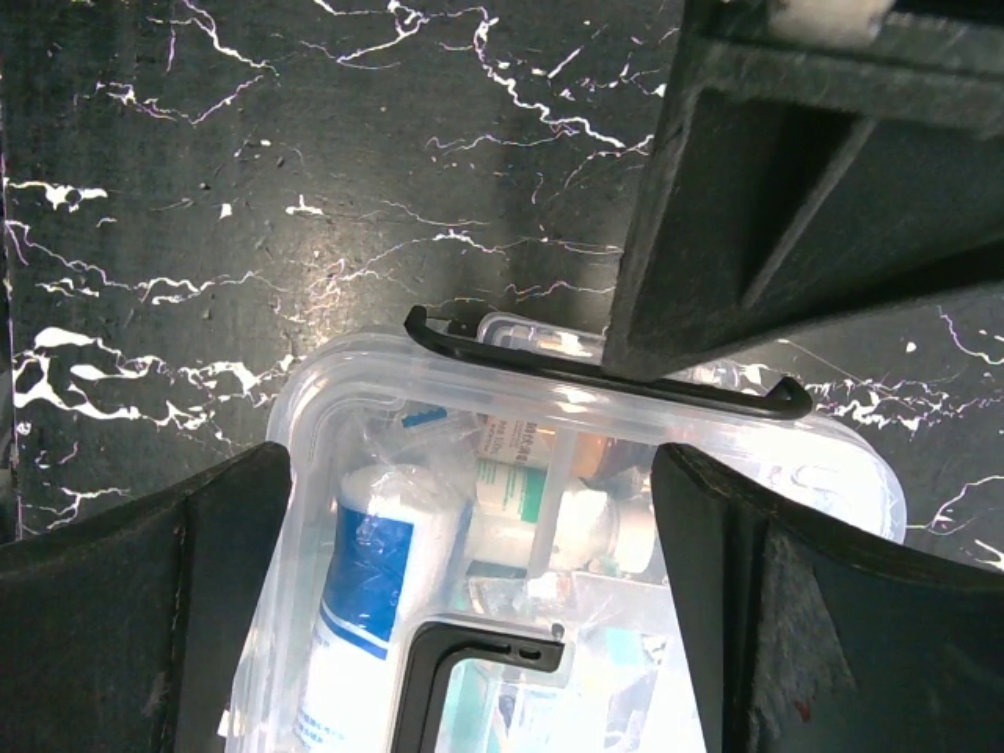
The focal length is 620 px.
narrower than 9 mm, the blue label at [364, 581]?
no
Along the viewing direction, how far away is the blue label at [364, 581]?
15.7 cm
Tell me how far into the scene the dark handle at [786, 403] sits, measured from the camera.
15.6 cm
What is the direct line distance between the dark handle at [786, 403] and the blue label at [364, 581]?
11.6 cm
